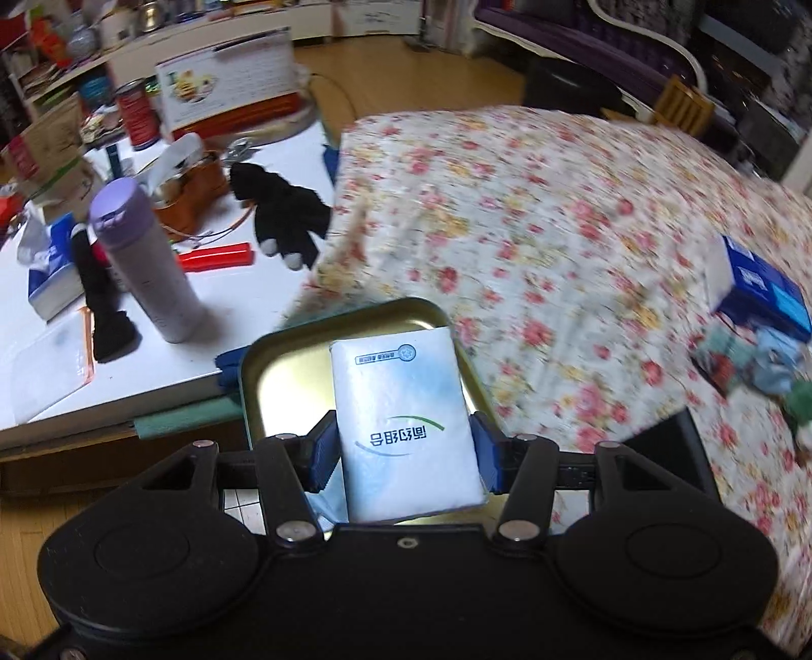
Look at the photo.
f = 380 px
Q1. Find the true width of the white rectangular soft tissue pack located at x=406, y=422.
A1. ~4.5 centimetres

Q2. What depth does the camera see the cluttered white desk located at x=153, y=356 at?
A2. ~34.6 centimetres

Q3. Depth-wise, the shallow gold metal tin tray located at x=284, y=371 or the white rectangular soft tissue pack located at x=406, y=422: which comes first?
A3. The white rectangular soft tissue pack

